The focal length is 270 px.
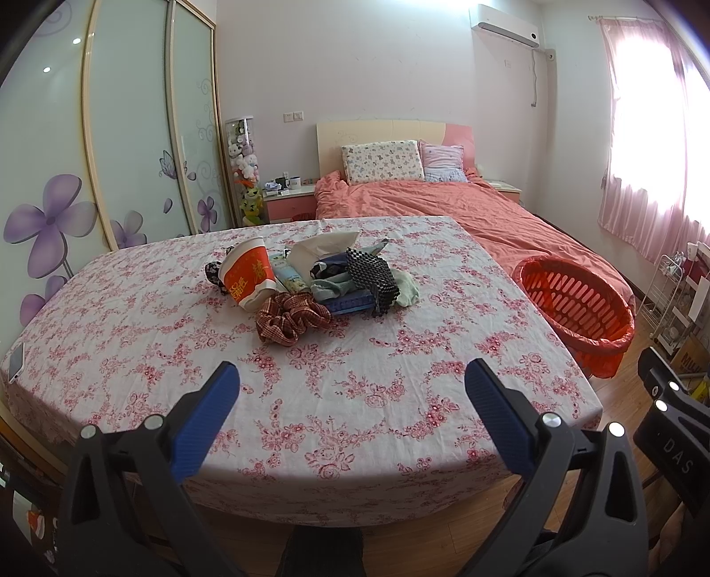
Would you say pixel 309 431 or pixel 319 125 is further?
pixel 319 125

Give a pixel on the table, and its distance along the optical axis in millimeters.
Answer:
(133, 355), 283 millimeters

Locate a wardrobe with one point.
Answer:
[133,133]

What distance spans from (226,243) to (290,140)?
200.4 centimetres

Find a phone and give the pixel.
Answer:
(16, 362)

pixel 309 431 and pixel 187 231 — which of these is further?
pixel 187 231

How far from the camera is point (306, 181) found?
2.360 metres

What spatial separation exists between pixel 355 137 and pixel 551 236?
68.91 inches

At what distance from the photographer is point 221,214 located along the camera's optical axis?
2118mm

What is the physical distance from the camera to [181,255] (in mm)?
547

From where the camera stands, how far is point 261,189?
222.2cm

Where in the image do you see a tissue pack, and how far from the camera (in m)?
(324,244), 0.400 m

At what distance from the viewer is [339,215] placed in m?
1.500

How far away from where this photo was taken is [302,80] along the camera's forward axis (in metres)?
1.840

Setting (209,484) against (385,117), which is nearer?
(209,484)

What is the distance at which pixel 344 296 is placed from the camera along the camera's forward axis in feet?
1.122

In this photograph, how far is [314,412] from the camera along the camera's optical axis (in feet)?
0.774

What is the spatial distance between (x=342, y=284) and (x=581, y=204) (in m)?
3.075

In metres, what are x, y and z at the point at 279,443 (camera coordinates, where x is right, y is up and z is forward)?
(-0.066, -0.136, 0.208)

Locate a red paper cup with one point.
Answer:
(247,275)

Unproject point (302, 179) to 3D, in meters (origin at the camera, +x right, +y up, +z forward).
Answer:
(-0.470, 1.020, 2.336)

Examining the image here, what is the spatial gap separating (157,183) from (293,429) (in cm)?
161.0

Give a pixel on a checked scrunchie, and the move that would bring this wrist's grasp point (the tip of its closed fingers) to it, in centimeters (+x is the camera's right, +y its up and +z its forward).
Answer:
[289,319], offset (-7.3, 0.1, 17.2)
